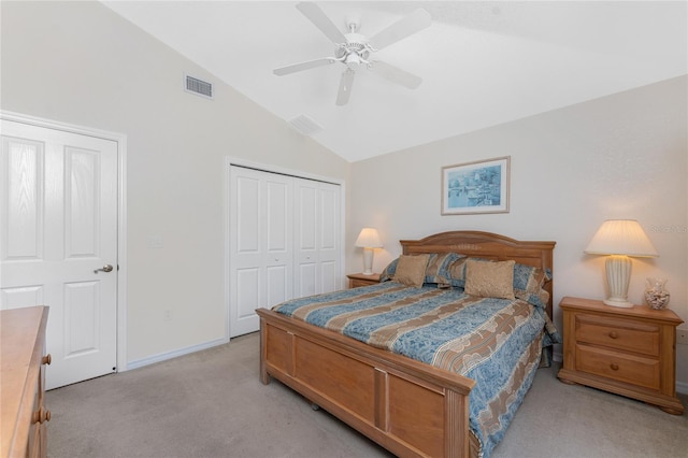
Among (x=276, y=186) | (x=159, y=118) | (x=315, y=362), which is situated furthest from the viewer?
(x=276, y=186)

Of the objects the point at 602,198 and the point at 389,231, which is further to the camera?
the point at 389,231

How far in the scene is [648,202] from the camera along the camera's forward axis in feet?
8.51

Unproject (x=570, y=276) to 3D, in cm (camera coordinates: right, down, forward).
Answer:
(218, 46, 296)

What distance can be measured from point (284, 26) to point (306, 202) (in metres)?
2.26

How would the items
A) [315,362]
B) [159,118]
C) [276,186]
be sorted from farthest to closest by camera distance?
[276,186] → [159,118] → [315,362]

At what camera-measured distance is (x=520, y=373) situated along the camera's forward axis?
2.12 meters

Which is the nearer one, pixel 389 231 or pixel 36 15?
pixel 36 15

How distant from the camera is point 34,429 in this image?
3.17ft

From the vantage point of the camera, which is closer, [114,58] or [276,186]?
[114,58]

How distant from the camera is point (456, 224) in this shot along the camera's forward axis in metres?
3.74

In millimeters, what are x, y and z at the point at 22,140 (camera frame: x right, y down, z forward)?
(-2454, -676, 2342)

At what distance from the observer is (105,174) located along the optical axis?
2.71 metres

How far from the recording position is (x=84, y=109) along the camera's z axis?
2.60m

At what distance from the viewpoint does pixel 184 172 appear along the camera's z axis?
3.17 metres

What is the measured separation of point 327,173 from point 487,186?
7.41 ft

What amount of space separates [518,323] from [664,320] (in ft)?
3.21

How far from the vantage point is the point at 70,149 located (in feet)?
8.36

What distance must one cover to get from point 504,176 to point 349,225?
2.43 metres

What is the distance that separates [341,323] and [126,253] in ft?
7.05

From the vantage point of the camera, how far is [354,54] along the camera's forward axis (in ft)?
7.20

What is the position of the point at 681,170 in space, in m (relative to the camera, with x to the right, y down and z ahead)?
(2.71, -0.47, 2.47)

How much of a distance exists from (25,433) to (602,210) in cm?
375
